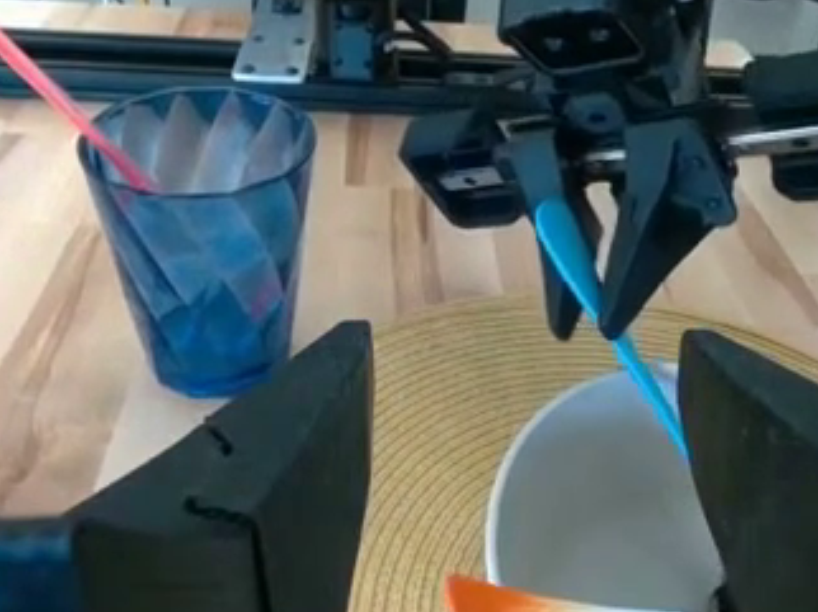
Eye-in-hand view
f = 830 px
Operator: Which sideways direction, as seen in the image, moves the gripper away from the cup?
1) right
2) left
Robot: 1
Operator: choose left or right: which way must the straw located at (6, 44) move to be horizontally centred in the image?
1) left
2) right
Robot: 2
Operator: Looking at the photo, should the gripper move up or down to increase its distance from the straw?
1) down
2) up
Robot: 1
